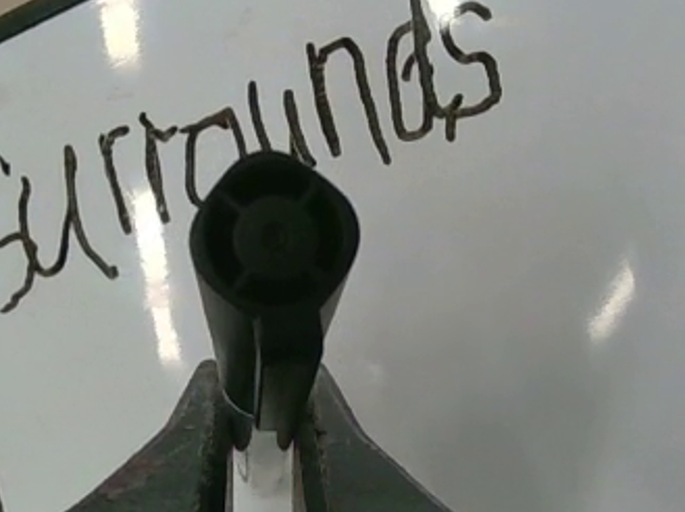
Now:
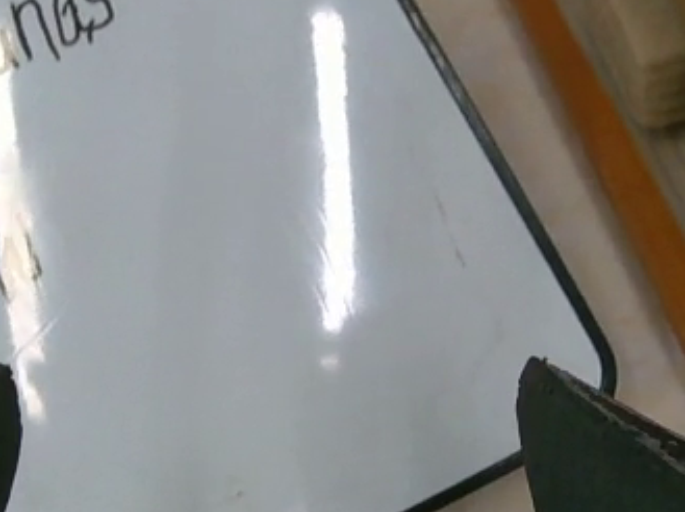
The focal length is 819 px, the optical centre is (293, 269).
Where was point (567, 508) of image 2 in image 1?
on the gripper
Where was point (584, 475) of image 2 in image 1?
on the gripper
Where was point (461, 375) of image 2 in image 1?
out of view
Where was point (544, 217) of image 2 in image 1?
out of view
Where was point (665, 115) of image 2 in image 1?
out of view
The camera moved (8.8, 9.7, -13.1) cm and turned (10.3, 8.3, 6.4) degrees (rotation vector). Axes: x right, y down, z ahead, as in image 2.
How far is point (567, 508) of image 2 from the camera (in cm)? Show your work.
In image 1: it moves with the camera, so can't triangulate
Depth by eye ≈ 12.8 cm
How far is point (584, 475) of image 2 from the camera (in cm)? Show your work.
In image 1: it moves with the camera, so can't triangulate
Depth by eye ≈ 12.1 cm
